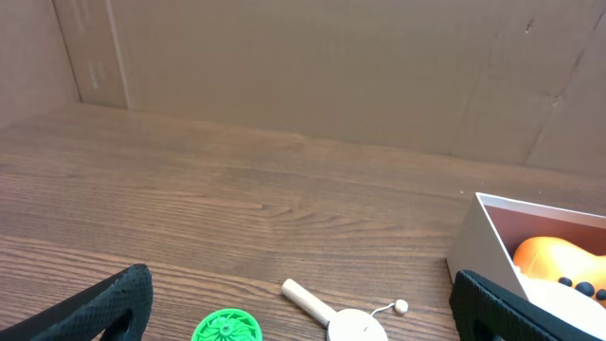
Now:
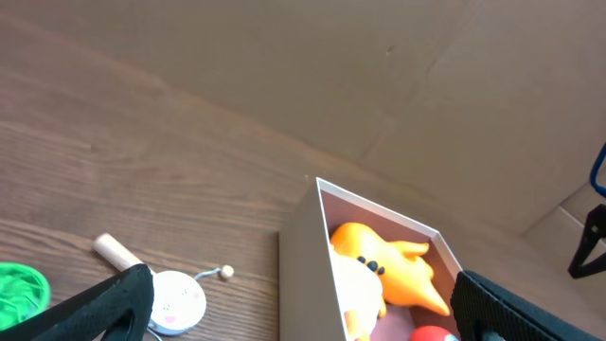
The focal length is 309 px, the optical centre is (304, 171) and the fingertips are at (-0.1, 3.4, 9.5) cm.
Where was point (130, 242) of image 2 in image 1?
[308, 284]
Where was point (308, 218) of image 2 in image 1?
[477, 239]
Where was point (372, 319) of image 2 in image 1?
out of view
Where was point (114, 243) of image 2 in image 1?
[296, 287]
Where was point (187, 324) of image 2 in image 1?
out of view
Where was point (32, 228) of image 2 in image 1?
[238, 279]
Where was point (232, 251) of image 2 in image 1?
[401, 284]
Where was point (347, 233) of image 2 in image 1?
[535, 251]
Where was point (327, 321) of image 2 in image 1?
out of view
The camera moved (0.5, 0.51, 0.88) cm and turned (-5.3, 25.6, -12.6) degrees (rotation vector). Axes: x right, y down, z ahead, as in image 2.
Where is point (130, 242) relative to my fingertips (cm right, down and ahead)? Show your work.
Match in image 1: (308, 284)
Lens distortion: small
With the camera's turn undone = (308, 284) rotated by (5.3, -25.6, 12.6) degrees = (139, 245)
Parallax in x = 139 - 130 = 9 px, too small to triangulate
Depth ≈ 26.8 cm
Right of the camera ≈ -15.3 cm
Down from the camera ≈ 6.2 cm
From the fingertips = (right, down, depth) - fingertips = (-15.3, 6.2, 26.8) - (-0.1, 3.4, 9.5) = (-15.2, 2.8, 17.3) cm
Between the fingers? no
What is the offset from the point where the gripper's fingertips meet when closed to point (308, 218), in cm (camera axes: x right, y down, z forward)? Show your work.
Match in image 1: (477, 239)
Lens distortion: small
With the camera's turn undone = (477, 239) rotated by (5.3, -25.6, 12.6) degrees = (310, 220)
Parallax in x = 310 - 308 = 2 px, too small to triangulate
Depth ≈ 32.1 cm
Right of the camera = (x - centre x) * depth / focal length = (308 - 304) * 32.1 / 309 = 0.4 cm
Down from the camera = (y - centre y) * depth / focal length = (218 - 171) * 32.1 / 309 = 4.9 cm
From the fingertips = (right, down, depth) - fingertips = (0.4, 4.9, 32.1) - (-0.1, 3.4, 9.5) = (0.5, 1.5, 22.6) cm
Between the fingers? no
